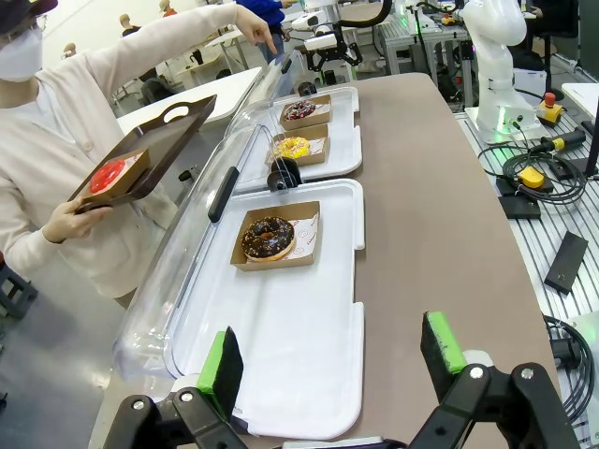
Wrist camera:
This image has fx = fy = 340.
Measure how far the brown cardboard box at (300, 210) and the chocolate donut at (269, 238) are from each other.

In the real scene, the brown cardboard box at (300, 210) and the chocolate donut at (269, 238) are separated by 83 millimeters, point to point.

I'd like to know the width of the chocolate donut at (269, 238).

The chocolate donut at (269, 238) is roughly 92 millimeters across.

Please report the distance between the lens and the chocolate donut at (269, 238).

Judging by eye, the chocolate donut at (269, 238) is 563 millimeters from the camera.

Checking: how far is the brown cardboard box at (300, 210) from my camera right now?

The depth of the brown cardboard box at (300, 210) is 606 millimeters.

